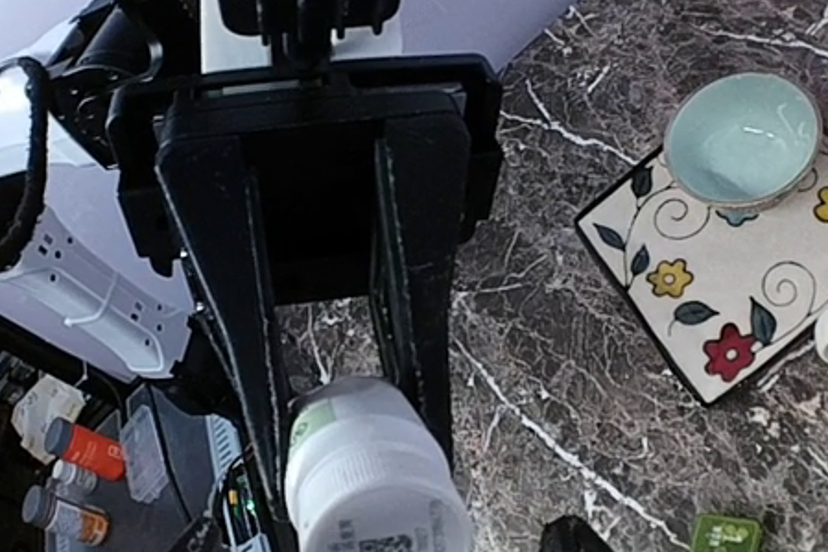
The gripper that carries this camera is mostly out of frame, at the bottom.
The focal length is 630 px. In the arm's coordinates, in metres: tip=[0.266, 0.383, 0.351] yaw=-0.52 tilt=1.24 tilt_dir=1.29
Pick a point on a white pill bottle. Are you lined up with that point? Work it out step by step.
White pill bottle: pixel (375, 504)
Spot straight below the gripper: (386, 549)
Gap right in the picture ≈ 0.010 m
Gap up in the picture ≈ 0.002 m
Picture right, in the arm's axes = (cos(yaw), sin(yaw)) = (cos(-0.52), sin(-0.52)) = (0.868, -0.497)
Picture up, in the arm's axes = (-sin(yaw), cos(yaw)) = (0.497, 0.868)
Move = gap right × picture right + gap up × picture up = 0.010 × (0.868, -0.497) + 0.002 × (0.497, 0.868) = (0.010, -0.003) m
Target = tip + move = (0.266, 0.383) + (0.010, -0.003) = (0.276, 0.380) m
Length of the move = √(0.010² + (-0.003)²) = 0.010 m
Lined up (within 0.02 m)? 0.010 < 0.02, so yes
